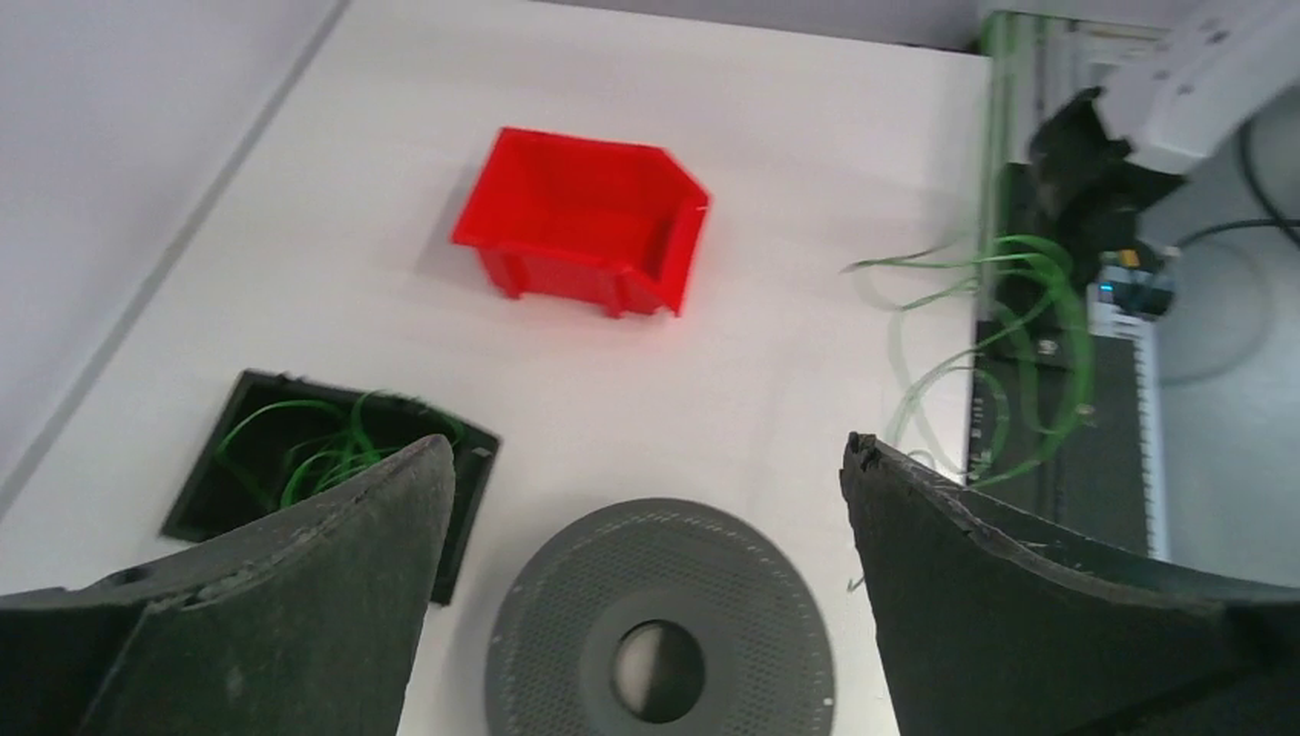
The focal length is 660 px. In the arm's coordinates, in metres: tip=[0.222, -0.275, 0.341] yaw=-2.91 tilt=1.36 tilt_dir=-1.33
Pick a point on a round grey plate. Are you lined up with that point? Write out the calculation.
Round grey plate: pixel (656, 560)
Going straight down, the gripper lands at: (681, 607)
Error right in the picture ≈ -0.014 m
Error up in the picture ≈ 0.027 m
Picture right, in the arm's axes = (cos(yaw), sin(yaw)) = (cos(-2.91), sin(-2.91)) = (-0.973, -0.230)
Picture up, in the arm's axes = (-sin(yaw), cos(yaw)) = (0.230, -0.973)
Move = error right × picture right + error up × picture up = -0.014 × (-0.973, -0.230) + 0.027 × (0.230, -0.973) = (0.020, -0.023) m
New position = tip + move = (0.222, -0.275) + (0.020, -0.023) = (0.242, -0.298) m
Length of the move = √(0.020² + (-0.023)²) = 0.030 m
Lined up (within 0.02 m)? 0.030 ≥ 0.02, so no
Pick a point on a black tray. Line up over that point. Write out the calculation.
Black tray: pixel (218, 506)
Going straight down, the gripper lands at: (681, 607)
Error right in the picture ≈ -0.307 m
Error up in the picture ≈ 0.066 m
Picture right, in the arm's axes = (cos(yaw), sin(yaw)) = (cos(-2.91), sin(-2.91)) = (-0.973, -0.230)
Picture up, in the arm's axes = (-sin(yaw), cos(yaw)) = (0.230, -0.973)
Move = error right × picture right + error up × picture up = -0.307 × (-0.973, -0.230) + 0.066 × (0.230, -0.973) = (0.314, 0.006) m
New position = tip + move = (0.222, -0.275) + (0.314, 0.006) = (0.536, -0.269) m
Length of the move = √(0.314² + 0.006²) = 0.314 m
Lined up before the move (within 0.02 m)? 0.314 ≥ 0.02, so no
